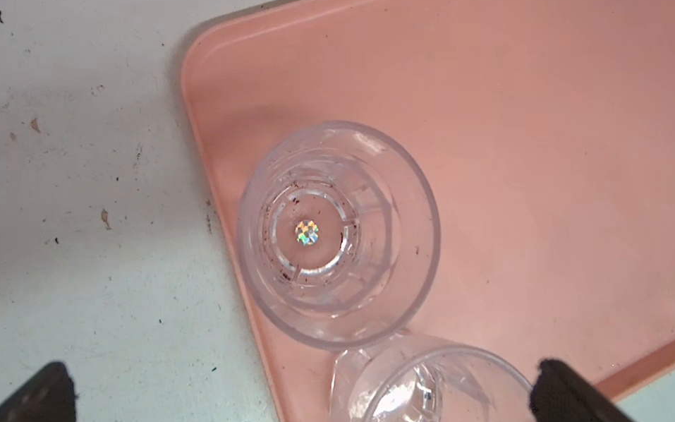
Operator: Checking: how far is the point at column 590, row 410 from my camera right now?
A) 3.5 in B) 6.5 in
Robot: A
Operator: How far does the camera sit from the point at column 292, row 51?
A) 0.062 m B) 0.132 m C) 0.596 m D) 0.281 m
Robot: D
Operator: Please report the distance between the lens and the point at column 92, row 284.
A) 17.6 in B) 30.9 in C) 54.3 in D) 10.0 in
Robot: D
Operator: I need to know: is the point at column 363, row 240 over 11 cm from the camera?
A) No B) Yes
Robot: B
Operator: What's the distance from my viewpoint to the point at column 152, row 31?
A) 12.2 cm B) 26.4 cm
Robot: B
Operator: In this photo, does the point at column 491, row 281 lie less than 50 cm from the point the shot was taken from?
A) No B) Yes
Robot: B
